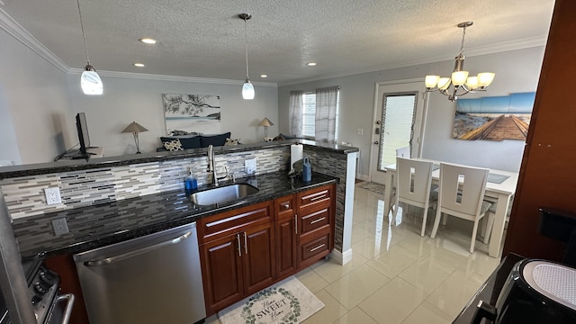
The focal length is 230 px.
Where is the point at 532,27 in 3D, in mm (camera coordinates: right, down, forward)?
(2475, -1363, 2363)

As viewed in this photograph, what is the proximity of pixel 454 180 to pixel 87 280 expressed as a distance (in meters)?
3.15

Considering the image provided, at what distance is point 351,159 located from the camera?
83.1 inches

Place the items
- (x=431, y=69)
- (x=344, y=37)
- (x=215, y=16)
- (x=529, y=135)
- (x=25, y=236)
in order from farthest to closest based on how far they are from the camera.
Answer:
(x=431, y=69), (x=344, y=37), (x=215, y=16), (x=25, y=236), (x=529, y=135)

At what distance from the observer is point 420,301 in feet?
6.14

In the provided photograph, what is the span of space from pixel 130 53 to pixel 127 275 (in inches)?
123

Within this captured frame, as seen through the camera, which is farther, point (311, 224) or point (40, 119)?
point (40, 119)

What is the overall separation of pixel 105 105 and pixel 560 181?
6.31m

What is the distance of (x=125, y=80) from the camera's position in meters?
4.92

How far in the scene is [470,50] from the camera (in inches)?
126

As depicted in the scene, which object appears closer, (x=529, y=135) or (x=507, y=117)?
(x=529, y=135)

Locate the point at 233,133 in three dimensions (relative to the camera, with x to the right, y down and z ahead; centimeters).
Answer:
(-153, -79, 654)

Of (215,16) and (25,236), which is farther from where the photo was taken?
(215,16)

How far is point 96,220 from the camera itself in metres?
1.38

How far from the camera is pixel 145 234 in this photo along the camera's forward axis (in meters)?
1.32

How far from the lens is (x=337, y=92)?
5180 millimetres

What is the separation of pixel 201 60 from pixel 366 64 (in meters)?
2.79

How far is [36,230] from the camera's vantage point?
4.12ft

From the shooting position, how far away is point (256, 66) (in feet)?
13.8

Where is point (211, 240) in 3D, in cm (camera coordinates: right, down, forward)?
(-51, 52, 155)

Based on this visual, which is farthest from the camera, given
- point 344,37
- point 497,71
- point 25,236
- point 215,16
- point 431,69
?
point 431,69

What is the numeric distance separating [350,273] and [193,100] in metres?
5.22

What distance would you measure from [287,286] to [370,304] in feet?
2.25
